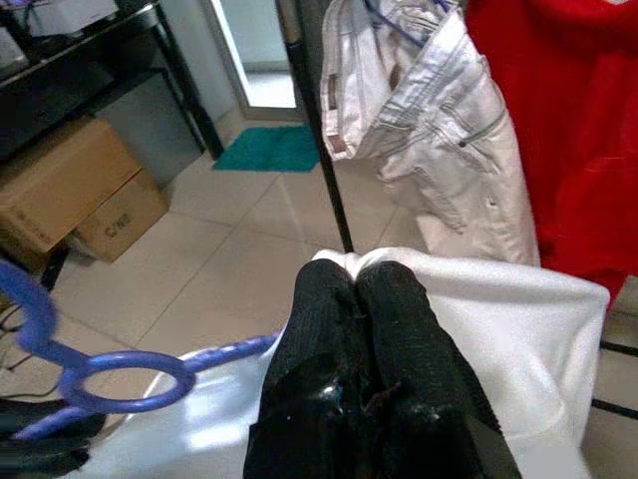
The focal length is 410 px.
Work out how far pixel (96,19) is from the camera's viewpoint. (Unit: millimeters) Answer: Around 1439 millimeters.
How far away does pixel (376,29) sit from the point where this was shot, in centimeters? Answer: Around 62.0 centimeters.
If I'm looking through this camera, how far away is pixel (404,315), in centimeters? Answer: Around 7.0 centimeters.
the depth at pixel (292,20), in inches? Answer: Around 23.2 inches.
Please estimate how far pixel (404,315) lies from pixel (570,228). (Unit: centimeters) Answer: Around 55.1 centimeters.
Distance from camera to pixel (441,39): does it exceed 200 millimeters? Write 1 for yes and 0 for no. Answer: 1
